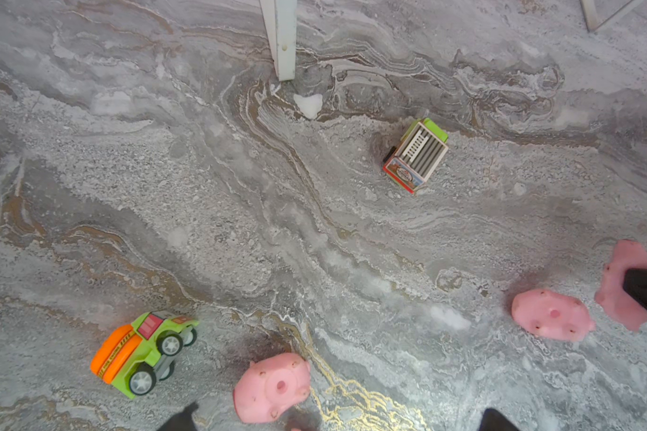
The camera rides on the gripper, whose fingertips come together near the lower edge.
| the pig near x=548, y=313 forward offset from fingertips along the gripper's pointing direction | 11 centimeters. |
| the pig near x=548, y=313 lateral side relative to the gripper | Right. |
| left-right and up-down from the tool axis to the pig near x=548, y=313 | 15 centimeters right, 5 centimeters down. |
